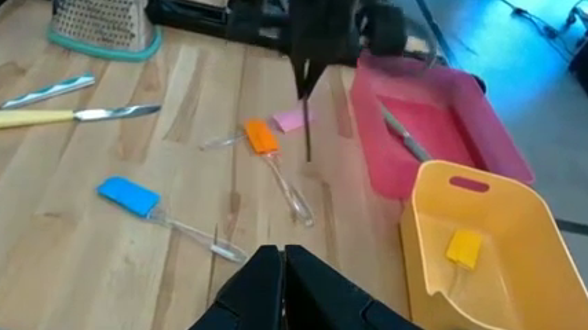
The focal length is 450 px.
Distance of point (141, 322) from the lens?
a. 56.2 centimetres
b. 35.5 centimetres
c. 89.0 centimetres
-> b
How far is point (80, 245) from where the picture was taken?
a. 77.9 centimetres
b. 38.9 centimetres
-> b
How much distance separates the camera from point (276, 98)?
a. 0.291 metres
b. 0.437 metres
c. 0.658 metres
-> c
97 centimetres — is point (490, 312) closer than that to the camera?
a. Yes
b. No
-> a
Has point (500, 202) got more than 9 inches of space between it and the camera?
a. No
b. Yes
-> b
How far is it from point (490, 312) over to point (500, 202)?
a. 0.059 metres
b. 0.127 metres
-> b
